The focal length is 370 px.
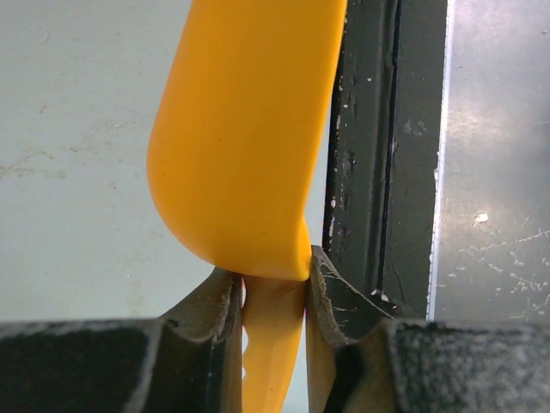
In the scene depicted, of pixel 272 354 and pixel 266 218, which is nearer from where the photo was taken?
pixel 266 218

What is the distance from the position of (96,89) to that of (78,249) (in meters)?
0.130

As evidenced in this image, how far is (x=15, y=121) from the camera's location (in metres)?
0.286

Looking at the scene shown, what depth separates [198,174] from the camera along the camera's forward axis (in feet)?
0.268

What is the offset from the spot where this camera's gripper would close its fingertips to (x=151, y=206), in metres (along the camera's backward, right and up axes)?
(-0.165, -0.106, 0.018)

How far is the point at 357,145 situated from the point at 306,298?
0.295 m

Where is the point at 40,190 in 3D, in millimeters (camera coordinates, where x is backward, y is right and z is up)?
(-291, -182, 12)

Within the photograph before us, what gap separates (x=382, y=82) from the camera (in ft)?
1.213

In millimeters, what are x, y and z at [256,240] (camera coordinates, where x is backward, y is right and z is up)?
(-84, -4, -8)

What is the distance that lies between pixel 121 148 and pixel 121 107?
33 millimetres

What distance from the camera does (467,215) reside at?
40.2 centimetres

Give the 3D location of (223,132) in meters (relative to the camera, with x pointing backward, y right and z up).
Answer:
(-0.077, -0.011, 0.015)

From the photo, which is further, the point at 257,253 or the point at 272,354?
the point at 272,354

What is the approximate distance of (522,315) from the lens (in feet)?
1.401

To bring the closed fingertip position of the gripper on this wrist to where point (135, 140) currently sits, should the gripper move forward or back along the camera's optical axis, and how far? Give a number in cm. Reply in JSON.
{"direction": "forward", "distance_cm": 16.0}

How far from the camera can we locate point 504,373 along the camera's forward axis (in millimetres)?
30

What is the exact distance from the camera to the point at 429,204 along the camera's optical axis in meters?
0.385

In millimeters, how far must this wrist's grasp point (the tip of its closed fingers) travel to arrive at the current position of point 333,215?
217

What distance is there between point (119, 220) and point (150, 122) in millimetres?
86

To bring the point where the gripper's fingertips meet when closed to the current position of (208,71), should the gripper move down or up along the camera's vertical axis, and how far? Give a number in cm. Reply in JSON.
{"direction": "up", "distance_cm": 4.6}

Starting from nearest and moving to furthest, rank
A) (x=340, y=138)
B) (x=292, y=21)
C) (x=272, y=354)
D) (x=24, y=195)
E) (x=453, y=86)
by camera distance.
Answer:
(x=292, y=21)
(x=272, y=354)
(x=24, y=195)
(x=340, y=138)
(x=453, y=86)

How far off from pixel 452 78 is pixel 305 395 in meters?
0.419

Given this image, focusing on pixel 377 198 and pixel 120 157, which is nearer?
pixel 120 157

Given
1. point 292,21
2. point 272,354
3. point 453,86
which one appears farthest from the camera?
point 453,86

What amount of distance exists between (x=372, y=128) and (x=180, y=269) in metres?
0.228

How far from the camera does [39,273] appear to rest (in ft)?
0.958

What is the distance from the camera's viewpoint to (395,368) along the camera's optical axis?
31 mm
